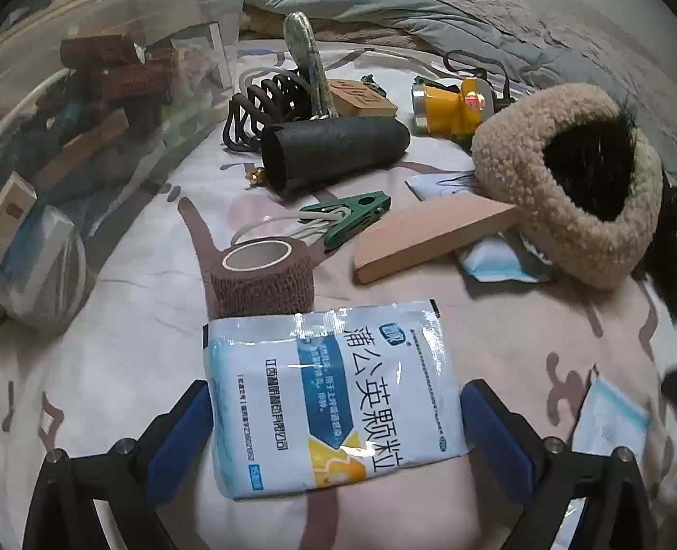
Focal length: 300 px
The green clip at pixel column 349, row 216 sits 15.3 cm from the camera.
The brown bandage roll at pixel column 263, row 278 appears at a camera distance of 10.4 cm.
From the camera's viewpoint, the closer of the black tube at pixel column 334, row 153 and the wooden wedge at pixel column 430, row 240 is the wooden wedge.
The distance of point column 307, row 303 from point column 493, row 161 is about 12.4 cm.
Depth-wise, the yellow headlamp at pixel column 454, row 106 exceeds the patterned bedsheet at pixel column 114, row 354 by 10.2 cm.
